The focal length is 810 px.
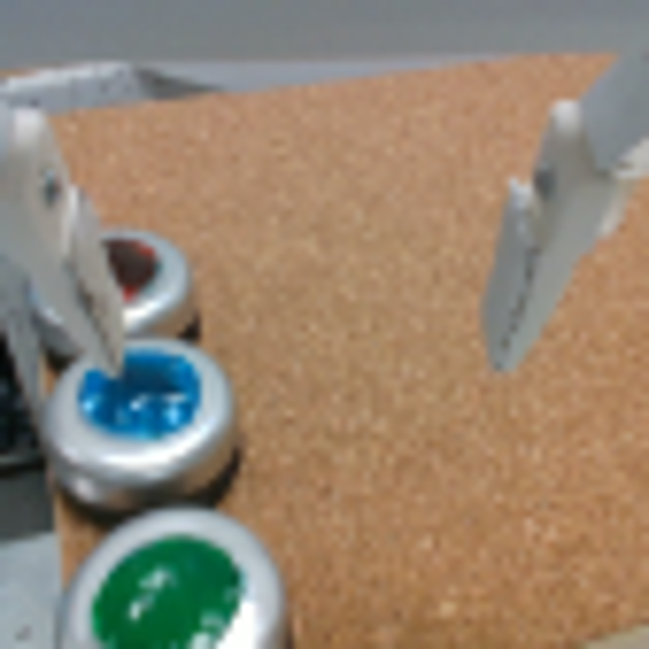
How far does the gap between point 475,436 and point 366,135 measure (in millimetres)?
236

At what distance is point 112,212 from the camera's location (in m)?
0.439

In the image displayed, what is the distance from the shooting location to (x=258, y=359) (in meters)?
0.364

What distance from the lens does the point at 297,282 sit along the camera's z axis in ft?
1.318

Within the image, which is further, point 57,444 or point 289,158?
point 289,158

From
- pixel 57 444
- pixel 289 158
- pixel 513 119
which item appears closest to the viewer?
pixel 57 444

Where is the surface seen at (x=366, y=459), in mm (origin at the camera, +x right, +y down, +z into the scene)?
(14, 54, 326)

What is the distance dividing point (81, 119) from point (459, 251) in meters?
0.252

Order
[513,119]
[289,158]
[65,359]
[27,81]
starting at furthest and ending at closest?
[27,81] → [513,119] → [289,158] → [65,359]

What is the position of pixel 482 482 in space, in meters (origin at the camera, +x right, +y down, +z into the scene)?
(0.059, 0.062, 0.320)

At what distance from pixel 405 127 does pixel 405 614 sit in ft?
1.051

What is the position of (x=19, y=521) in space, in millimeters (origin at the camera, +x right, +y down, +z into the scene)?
(-644, 404, 1688)

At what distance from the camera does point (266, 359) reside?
0.364 meters

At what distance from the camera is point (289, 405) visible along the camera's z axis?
345 mm

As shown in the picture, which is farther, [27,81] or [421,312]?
[27,81]

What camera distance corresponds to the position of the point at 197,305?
0.358m

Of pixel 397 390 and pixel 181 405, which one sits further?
pixel 397 390

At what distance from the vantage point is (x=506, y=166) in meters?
0.482

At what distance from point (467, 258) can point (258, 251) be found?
107 millimetres

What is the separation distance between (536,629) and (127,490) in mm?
147

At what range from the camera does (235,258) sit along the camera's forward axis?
1.355ft

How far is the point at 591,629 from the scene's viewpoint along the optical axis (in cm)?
28.0

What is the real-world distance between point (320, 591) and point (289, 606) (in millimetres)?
33
